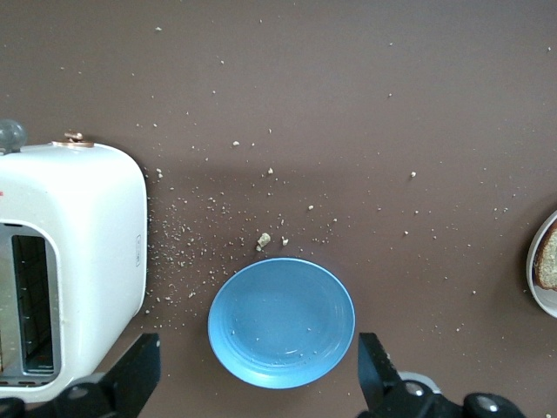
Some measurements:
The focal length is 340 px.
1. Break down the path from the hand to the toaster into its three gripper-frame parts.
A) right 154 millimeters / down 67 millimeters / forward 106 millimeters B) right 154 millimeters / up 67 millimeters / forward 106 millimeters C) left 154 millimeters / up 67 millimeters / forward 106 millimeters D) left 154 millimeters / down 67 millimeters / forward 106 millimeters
C)
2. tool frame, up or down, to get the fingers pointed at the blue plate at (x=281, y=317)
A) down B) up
A)
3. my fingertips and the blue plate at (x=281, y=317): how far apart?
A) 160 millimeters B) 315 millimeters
B)
